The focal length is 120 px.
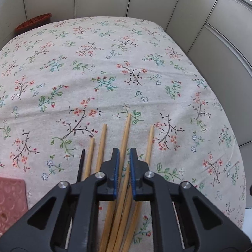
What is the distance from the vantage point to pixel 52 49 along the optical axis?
7.20 inches

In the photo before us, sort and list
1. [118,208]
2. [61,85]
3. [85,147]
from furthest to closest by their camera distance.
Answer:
[61,85] → [85,147] → [118,208]

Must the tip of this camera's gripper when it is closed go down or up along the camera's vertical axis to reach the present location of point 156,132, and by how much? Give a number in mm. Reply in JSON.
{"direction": "up", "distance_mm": 22}

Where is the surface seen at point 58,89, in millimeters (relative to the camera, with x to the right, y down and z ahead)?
(-101, -54, 151)

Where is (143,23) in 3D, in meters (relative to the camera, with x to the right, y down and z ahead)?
(0.061, -0.354, 0.296)

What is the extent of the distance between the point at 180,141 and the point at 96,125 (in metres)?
0.11

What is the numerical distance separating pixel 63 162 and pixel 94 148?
4.1 cm

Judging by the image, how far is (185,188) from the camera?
0.06 m

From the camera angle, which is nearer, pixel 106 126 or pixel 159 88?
pixel 106 126

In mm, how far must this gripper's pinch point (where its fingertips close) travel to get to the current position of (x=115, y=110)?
57

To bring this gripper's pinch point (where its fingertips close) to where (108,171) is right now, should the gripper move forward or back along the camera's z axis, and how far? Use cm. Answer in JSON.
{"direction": "back", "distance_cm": 4.6}

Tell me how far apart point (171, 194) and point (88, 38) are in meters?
0.31

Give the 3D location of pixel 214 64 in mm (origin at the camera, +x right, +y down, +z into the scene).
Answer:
(539, -364, 501)

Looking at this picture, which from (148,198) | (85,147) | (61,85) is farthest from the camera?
(61,85)

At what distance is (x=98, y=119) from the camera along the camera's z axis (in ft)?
0.48

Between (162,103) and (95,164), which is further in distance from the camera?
(162,103)

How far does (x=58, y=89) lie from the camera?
151 millimetres

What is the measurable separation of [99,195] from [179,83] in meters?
0.22

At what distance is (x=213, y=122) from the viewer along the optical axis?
0.18m

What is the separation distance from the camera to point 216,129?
0.565 ft

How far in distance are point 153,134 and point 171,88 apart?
0.10 meters

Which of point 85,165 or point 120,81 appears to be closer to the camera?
point 85,165

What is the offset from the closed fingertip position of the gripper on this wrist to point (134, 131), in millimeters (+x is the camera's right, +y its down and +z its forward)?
(12, -23, 17)

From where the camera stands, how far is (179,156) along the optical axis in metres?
0.14

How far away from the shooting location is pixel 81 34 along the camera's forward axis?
0.705 feet

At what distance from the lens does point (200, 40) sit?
519 mm
